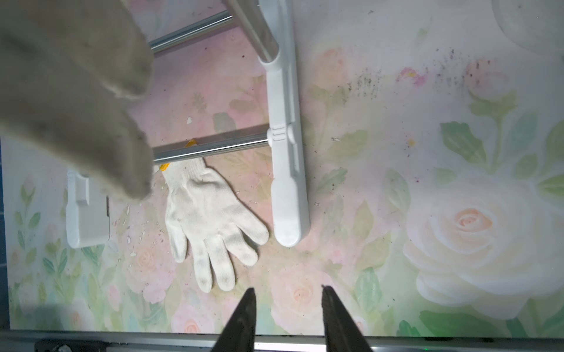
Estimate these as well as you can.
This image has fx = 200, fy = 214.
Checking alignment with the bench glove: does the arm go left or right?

left

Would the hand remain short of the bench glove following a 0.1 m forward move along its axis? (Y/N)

Y.

